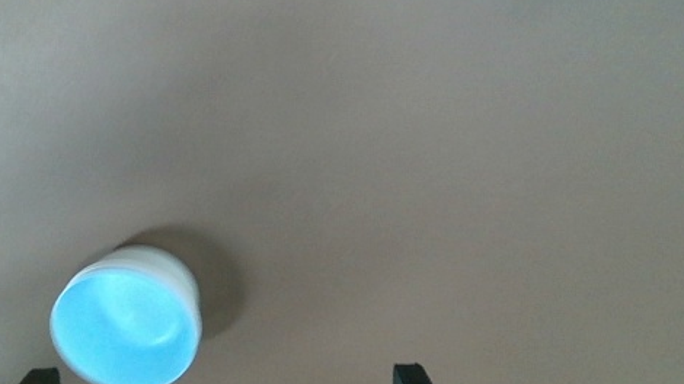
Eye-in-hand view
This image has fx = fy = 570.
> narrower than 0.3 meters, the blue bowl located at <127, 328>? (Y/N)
Y.
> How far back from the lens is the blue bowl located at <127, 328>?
48.4 centimeters.
